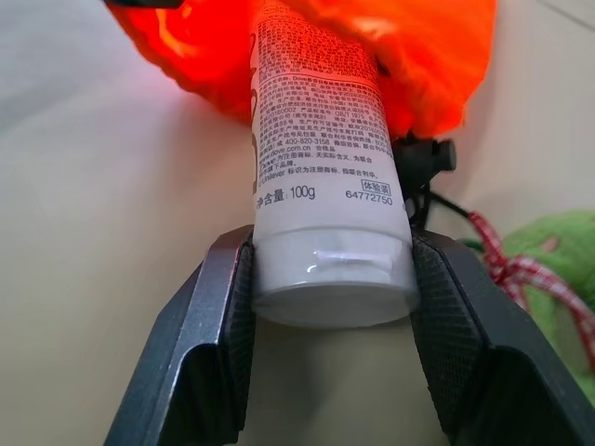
[INFO] camera range to the point at [346, 58]: 10.1 cm
[INFO] distance from camera to the point at [280, 208]: 7.9 cm
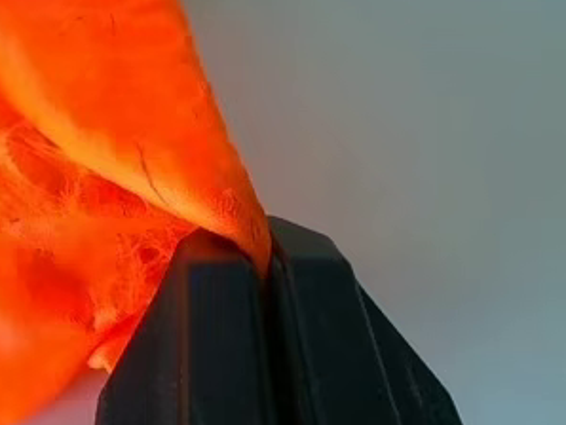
[INFO] camera range to the point at [92, 152]: 9.5 cm
[INFO] distance from camera to the point at [188, 122]: 9.4 cm
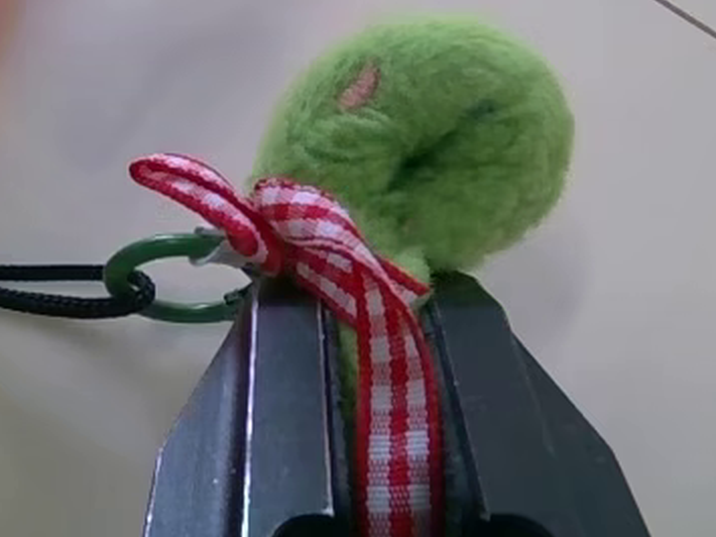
[INFO] camera range to the point at [200, 63]: 14.5 cm
[INFO] distance from camera to the point at [533, 461]: 6.2 cm
